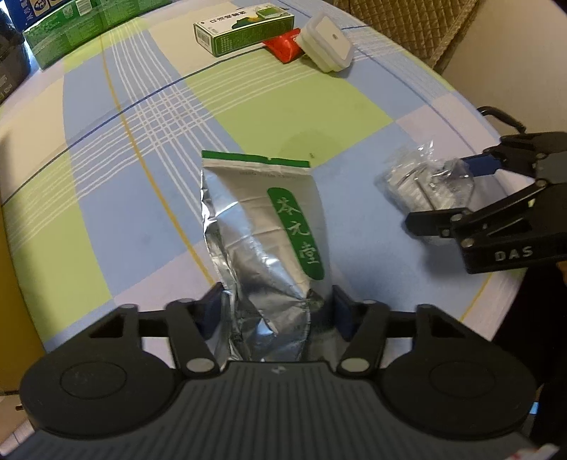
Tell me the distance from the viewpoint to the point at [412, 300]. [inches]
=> 6.7
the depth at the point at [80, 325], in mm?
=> 144
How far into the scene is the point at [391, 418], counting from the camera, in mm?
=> 40
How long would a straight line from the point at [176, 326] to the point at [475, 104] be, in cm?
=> 92.9
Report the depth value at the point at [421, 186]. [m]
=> 0.169
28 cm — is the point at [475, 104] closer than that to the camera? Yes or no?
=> no
